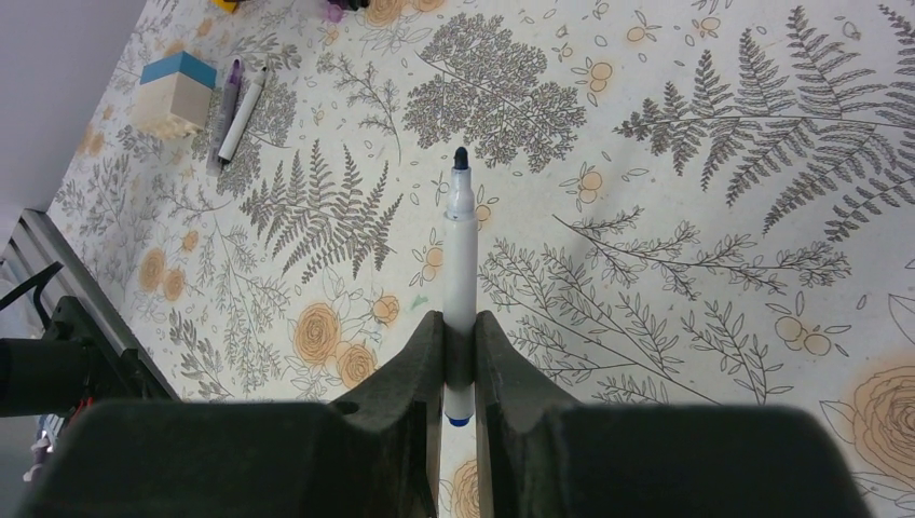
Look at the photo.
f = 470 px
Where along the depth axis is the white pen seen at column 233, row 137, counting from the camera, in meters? It's roughly 0.378 m from the lens.
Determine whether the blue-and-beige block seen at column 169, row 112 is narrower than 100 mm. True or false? True
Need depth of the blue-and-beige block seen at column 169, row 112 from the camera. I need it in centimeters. 38.8 cm.
